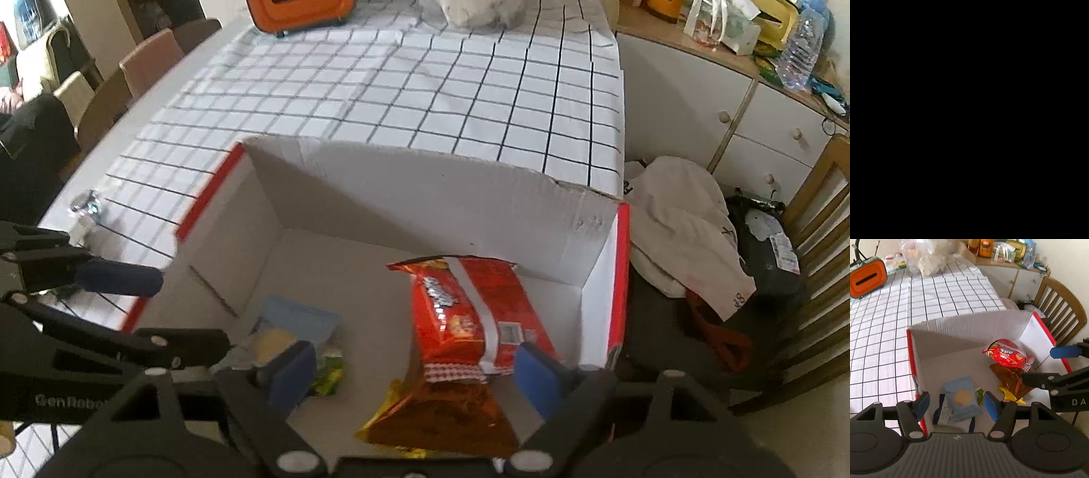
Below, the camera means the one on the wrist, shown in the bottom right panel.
Prompt: Which is more close to camera, the point at (x=988, y=287) or the point at (x=1008, y=417)?
Response: the point at (x=1008, y=417)

Prompt: Tell me if the white-and-navy packet seen at (x=944, y=417) is nearer to the camera than 110 millimeters. Reply YES or NO.
Response: NO

Prompt: From where the camera sits, does the checked tablecloth seen at (x=884, y=330) lie nearer than the point at (x=982, y=282)? Reply YES or NO.
Response: YES

Prompt: how far away is the light blue packet seen at (x=961, y=398) from the camera in this shot
Response: approx. 243 millimeters

Prompt: What's the spatial distance between the white-and-navy packet seen at (x=944, y=417) and the light blue packet seen at (x=961, y=398)?
Response: approx. 50 millimeters

Prompt: Depth to the orange container seen at (x=866, y=279), please.
Response: approx. 380 millimeters

Prompt: From the camera, how far is the point at (x=970, y=272)?
Response: approx. 571 millimeters

Prompt: Depth comparison between the point at (x=973, y=323) and the point at (x=1071, y=337): which is farther?
Response: the point at (x=1071, y=337)

